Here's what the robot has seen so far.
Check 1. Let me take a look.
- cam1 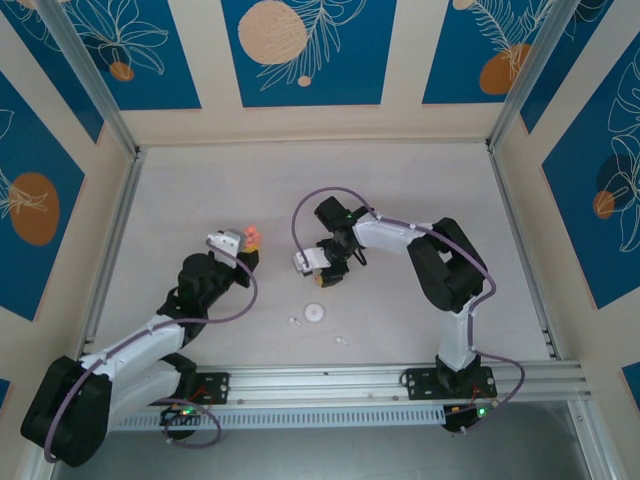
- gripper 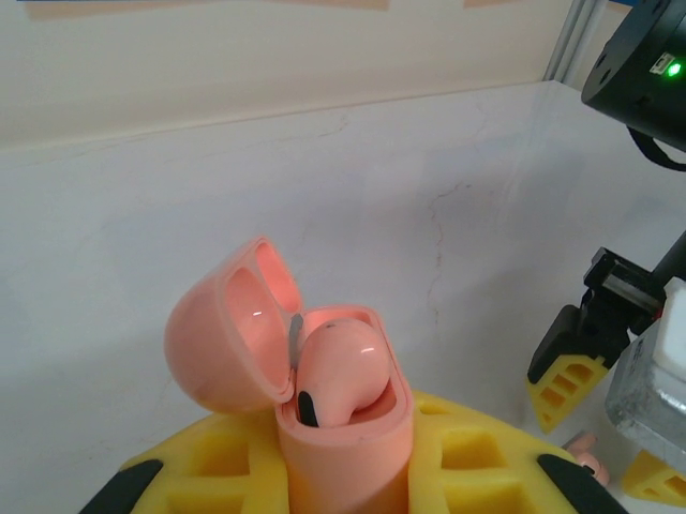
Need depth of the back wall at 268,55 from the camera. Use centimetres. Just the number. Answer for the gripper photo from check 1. 52
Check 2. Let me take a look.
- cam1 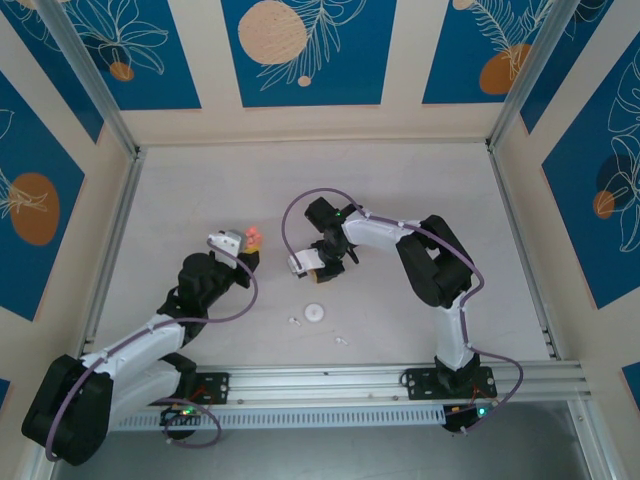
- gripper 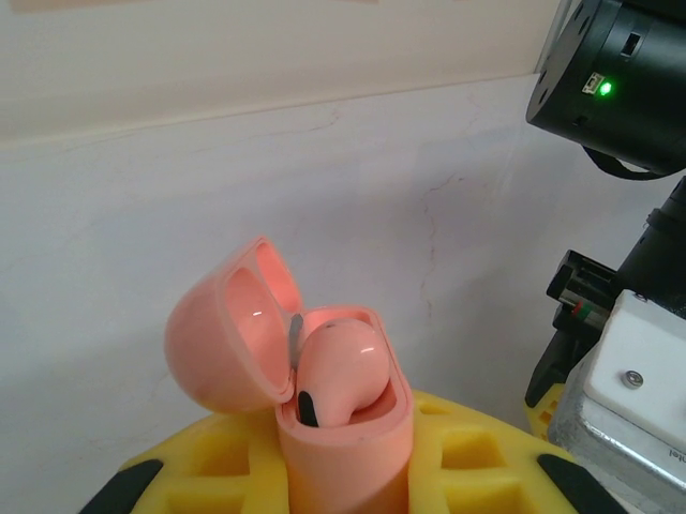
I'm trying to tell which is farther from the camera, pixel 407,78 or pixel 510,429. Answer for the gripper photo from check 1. pixel 407,78
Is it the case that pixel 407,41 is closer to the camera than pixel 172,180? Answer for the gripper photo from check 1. no
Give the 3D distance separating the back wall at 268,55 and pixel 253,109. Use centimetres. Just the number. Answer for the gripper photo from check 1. 7
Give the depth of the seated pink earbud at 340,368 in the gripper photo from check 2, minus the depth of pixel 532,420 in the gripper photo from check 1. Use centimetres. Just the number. -19
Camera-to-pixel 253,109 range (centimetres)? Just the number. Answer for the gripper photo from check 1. 55
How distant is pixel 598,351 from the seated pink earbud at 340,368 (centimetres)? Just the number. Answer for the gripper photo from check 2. 12
